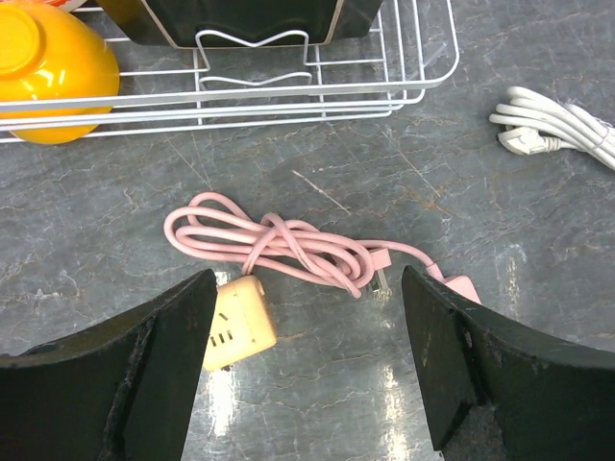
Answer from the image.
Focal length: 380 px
**I'd like to know the distance between the spot at pixel (54,70) and the spot at pixel (82,153). In inches, please.**
3.3

**distance from the spot at pixel (425,14) to the spot at pixel (208,356) (inches)?**
14.9

**How much distance separates the camera from the spot at pixel (193,330) (inches)?**
4.8

**What's the camera depth reading for the spot at pixel (499,58) (inches)?**
14.9

**depth check: the spot at pixel (159,390) vs the spot at pixel (208,356), which is farther**
spot at pixel (208,356)

**Estimate the distance between the camera and the spot at pixel (425,14). In inches, please.**
14.8

**From the camera, how far is the spot at pixel (54,70) (inches)?**
10.6

**I want to know how far the spot at pixel (499,58) is from the spot at pixel (193,330). In inches, please.**
15.9

